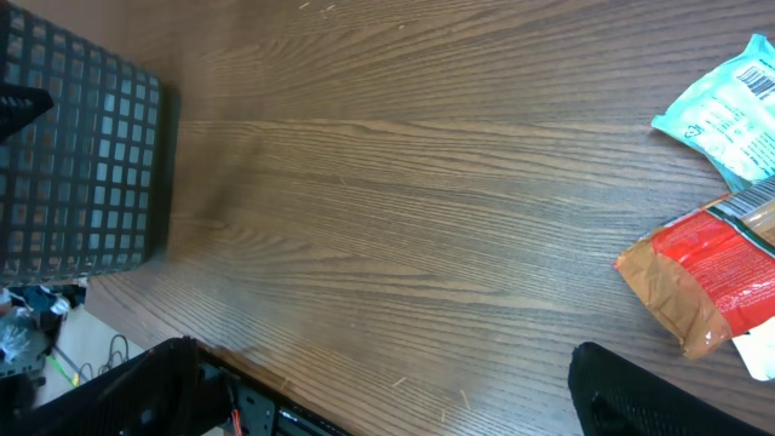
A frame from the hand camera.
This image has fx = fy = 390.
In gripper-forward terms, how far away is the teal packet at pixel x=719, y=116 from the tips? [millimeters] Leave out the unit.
208
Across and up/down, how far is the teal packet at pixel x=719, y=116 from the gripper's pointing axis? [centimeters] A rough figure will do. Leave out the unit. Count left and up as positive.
(-23, 2)
